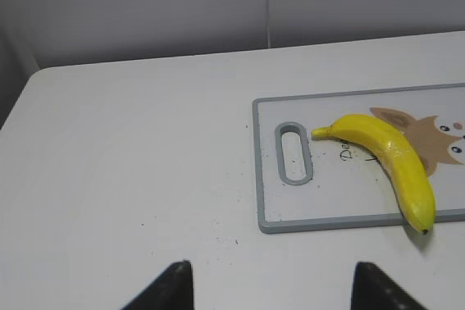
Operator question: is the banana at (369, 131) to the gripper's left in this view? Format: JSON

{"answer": false}

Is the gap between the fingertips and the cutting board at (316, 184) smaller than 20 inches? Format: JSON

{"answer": true}

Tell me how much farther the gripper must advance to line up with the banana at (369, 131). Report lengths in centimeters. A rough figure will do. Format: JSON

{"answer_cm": 37}

